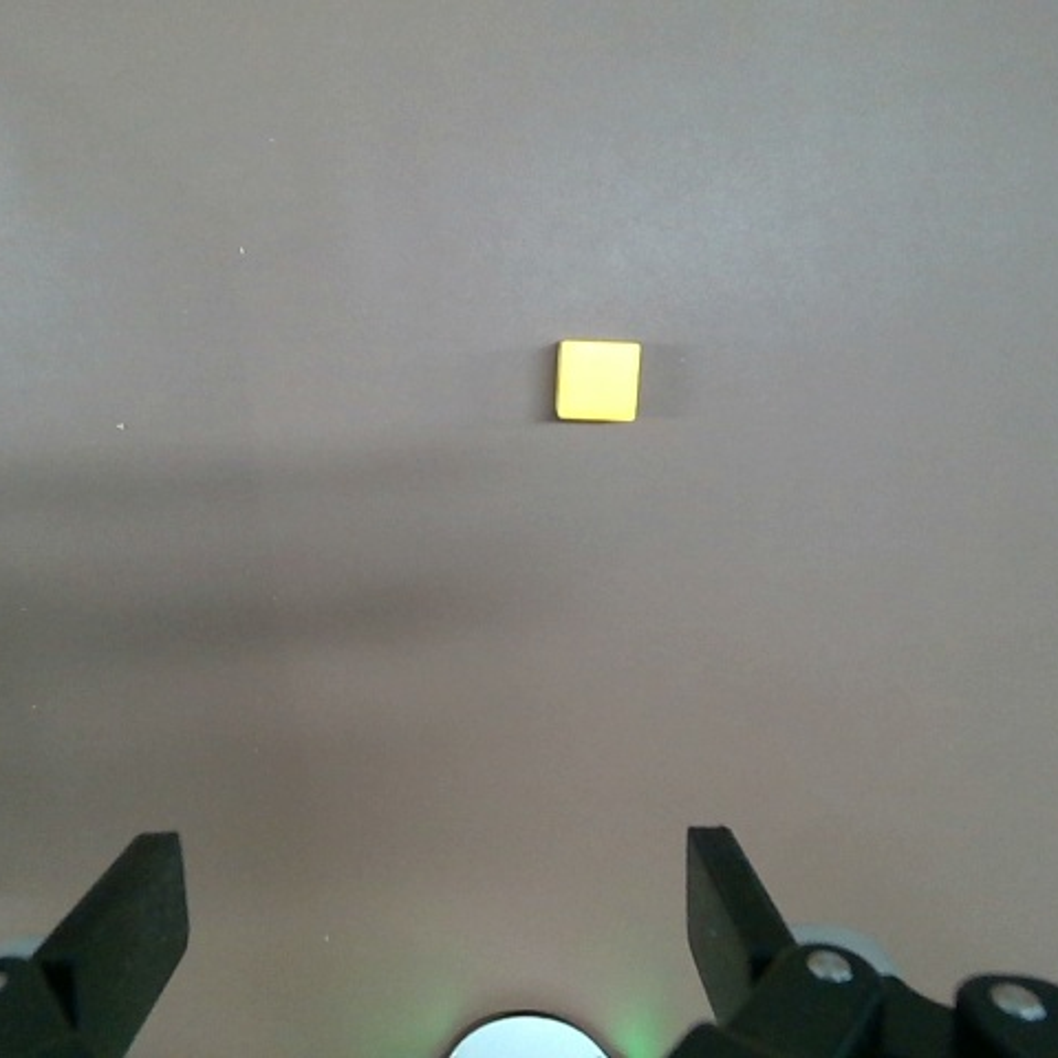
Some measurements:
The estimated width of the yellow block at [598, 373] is five centimetres.
